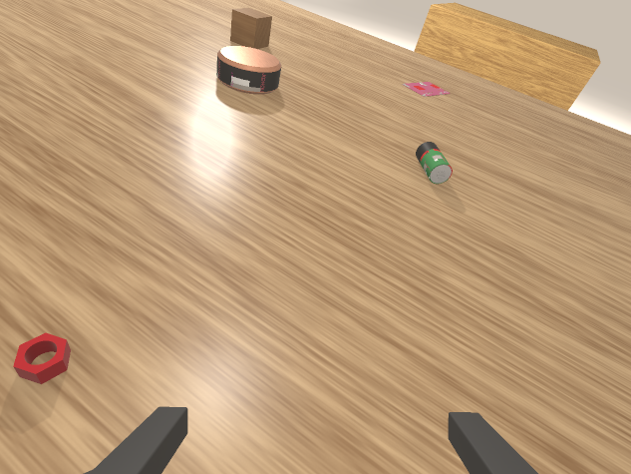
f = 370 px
[request] Work out how far the can located at (248, 70) is from the camera's viewpoint. Tell me briefly.
[reply] Approximately 0.462 meters.
[request] Pick the nearer of the battery located at (434, 163) and the cube located at (250, 28). Tell me briefly.
[reply] Looks like the battery.
[request] Estimate the distance between the camera and the nut located at (38, 349). Tell me briefly.
[reply] Maybe 0.182 meters.
[request] Estimate how far from the lens the card located at (426, 89) is. Answer in a sentence.
[reply] It's roughly 0.675 meters from the lens.
[request] Going by depth from the camera, is the spot at pixel (171, 54) the nearer one relative to the spot at pixel (121, 220)? Return a boolean.
[reply] False
[request] Which is the far one, the spot at pixel (350, 324) or the spot at pixel (90, 373)? Answer in a sentence.
[reply] The spot at pixel (350, 324) is further away.
